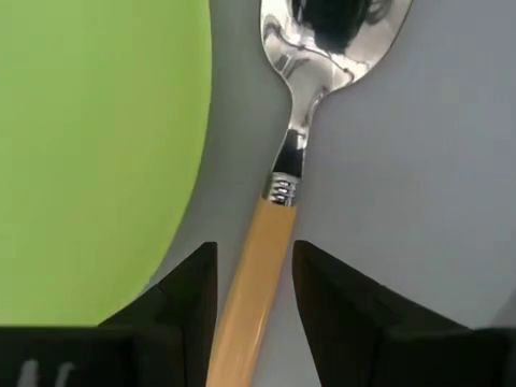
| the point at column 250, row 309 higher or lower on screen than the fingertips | Lower. |
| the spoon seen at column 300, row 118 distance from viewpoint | 115 mm. |
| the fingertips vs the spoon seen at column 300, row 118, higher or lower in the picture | Lower. |
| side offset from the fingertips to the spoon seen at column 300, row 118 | 16 mm right. |
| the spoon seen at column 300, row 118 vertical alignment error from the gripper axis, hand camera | 39 mm up. |
